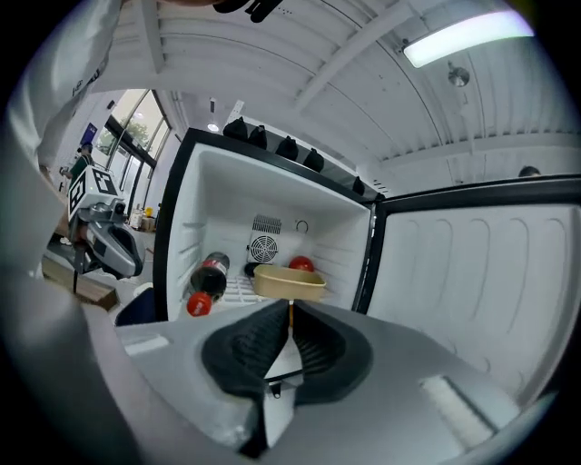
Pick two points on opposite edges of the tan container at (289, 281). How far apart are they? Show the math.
Real size ~ 16.0 cm
Opposite edges: (252, 279), (325, 287)
Size in pixels = sqrt((325 - 252)**2 + (287 - 279)**2) = 73 px
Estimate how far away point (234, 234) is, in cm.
37.4
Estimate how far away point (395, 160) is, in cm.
203.1
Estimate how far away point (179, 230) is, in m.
0.152
